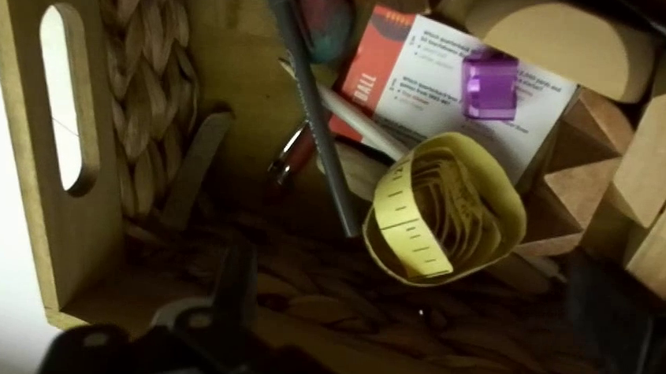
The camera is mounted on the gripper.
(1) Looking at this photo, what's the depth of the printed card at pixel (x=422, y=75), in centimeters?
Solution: Depth: 25.7 centimeters.
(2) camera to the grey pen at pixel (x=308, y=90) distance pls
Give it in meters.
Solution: About 0.254 meters from the camera.
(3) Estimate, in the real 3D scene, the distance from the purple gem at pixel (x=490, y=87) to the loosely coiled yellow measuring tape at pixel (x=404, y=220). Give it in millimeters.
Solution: Estimated: 64 millimeters.
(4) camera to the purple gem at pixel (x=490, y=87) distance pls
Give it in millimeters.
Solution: The purple gem at pixel (x=490, y=87) sits about 237 millimeters away.
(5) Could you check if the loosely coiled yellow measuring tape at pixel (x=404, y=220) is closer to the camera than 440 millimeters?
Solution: Yes.
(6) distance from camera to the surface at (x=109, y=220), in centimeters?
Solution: It's about 26.0 centimeters away.
